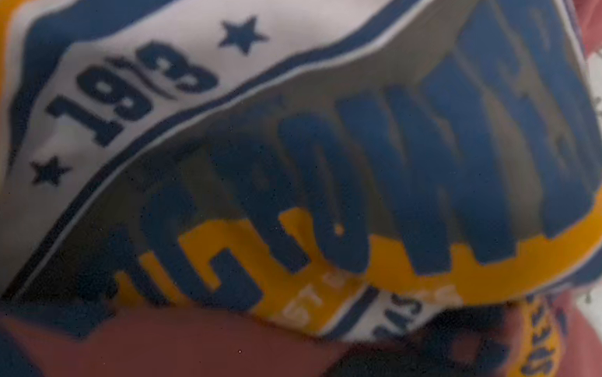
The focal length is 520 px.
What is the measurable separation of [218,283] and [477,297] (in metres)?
0.046

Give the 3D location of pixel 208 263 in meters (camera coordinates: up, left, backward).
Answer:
(-0.013, 0.018, -0.098)

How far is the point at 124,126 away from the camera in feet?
0.298

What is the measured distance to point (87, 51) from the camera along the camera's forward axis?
78mm

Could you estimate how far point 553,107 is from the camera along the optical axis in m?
0.088

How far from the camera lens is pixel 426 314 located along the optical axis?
98mm

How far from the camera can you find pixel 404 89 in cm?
8.2

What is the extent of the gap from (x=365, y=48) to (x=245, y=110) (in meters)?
0.022

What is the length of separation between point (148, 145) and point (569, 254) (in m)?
0.075

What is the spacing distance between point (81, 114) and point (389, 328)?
0.217 ft

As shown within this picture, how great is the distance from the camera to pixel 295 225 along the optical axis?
98 mm

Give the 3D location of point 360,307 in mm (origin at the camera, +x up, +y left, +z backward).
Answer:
(-20, -11, -98)

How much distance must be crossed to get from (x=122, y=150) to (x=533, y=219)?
7.2cm

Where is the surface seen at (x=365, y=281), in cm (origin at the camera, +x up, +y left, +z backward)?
(-1.5, -1.1, -9.6)

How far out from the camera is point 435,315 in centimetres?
10.7

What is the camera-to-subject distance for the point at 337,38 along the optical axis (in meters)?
0.080

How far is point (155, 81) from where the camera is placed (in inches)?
3.27
